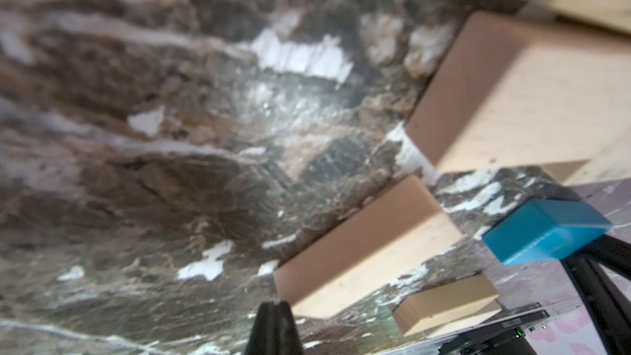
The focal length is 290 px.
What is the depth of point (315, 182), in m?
0.08
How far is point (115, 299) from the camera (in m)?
0.09
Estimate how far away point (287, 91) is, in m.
0.06
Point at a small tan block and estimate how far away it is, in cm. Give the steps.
Position in the image: (442, 304)
Edges: (395, 320), (494, 287)
Apparent span = √((494 − 395)² + (320 − 287)²) = 104 px
True span ≈ 6.6 cm
Depth = focal length × true span / apparent span = 290 × 6.6 / 104 = 18.4 cm
